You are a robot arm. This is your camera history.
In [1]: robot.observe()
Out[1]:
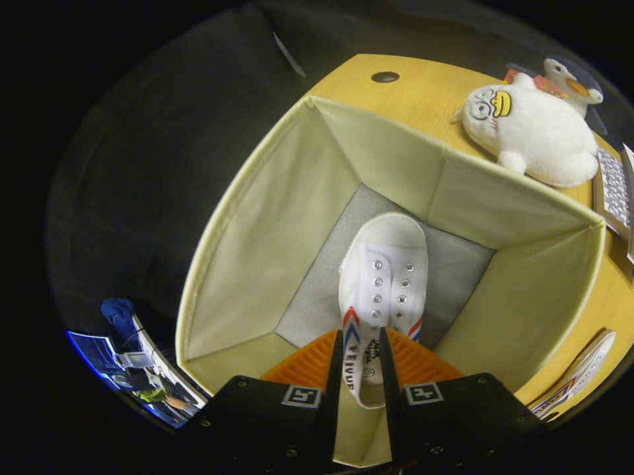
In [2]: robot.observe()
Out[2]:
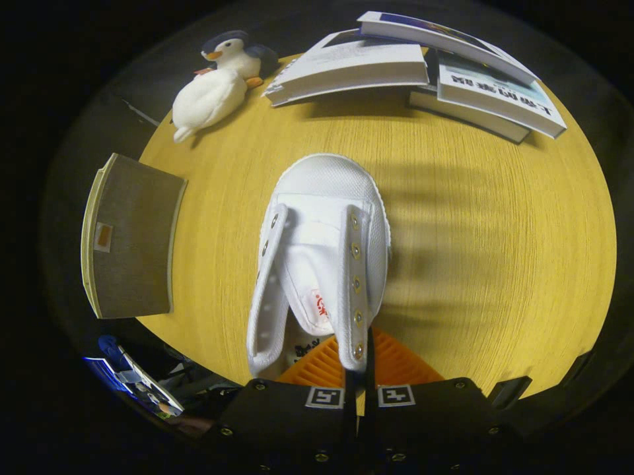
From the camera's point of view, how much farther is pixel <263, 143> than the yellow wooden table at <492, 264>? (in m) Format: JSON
{"answer_m": 0.130}
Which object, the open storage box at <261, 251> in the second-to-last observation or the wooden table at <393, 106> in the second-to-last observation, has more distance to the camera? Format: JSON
{"answer": "wooden table"}
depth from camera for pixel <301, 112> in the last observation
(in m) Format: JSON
{"answer_m": 0.281}
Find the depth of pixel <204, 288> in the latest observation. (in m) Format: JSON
{"answer_m": 0.280}
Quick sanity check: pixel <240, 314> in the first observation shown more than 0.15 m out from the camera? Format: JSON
{"answer": true}
